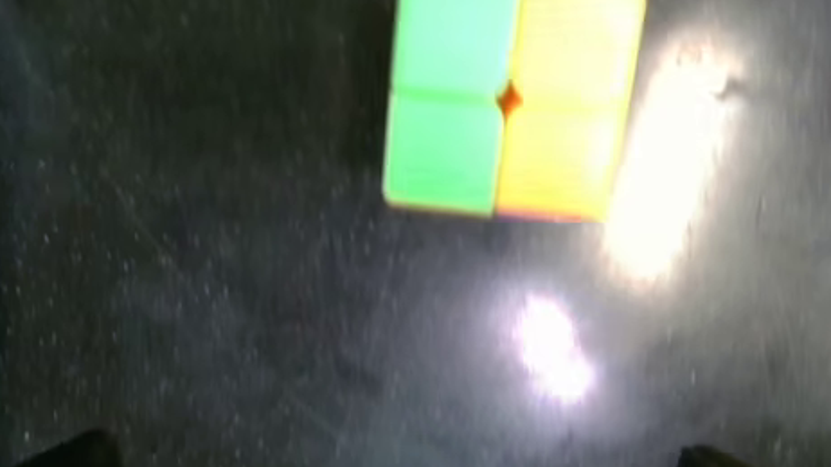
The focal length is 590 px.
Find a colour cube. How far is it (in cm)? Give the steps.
Pixel: (518, 35)
Opposite edges: (392, 82), (627, 100)
Span in pixels = sqrt((627 - 392)^2 + (100 - 82)^2) = 236 px
Physical span ≈ 5.2 cm
Distance from the camera = focal length * physical span / span in pixels = 590 * 5.2 / 236 = 13.0 cm
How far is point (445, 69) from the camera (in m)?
0.130
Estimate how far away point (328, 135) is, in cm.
18.6
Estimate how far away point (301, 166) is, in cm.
18.9
